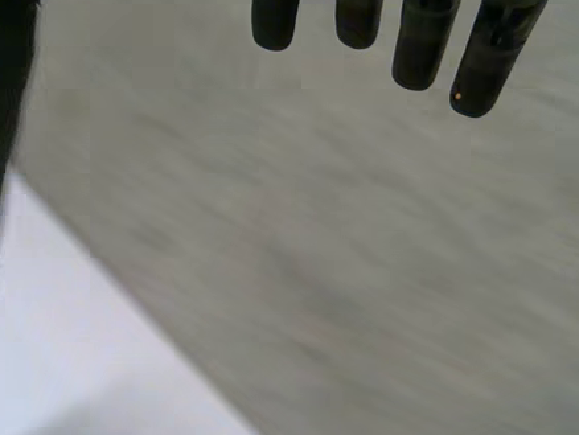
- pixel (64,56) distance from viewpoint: 0.590 m.
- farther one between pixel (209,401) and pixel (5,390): Pixel (209,401).
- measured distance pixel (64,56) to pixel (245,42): 0.218 m.
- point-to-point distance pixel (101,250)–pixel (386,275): 0.321 m.
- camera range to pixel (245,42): 0.547 m.
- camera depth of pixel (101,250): 0.589 m.
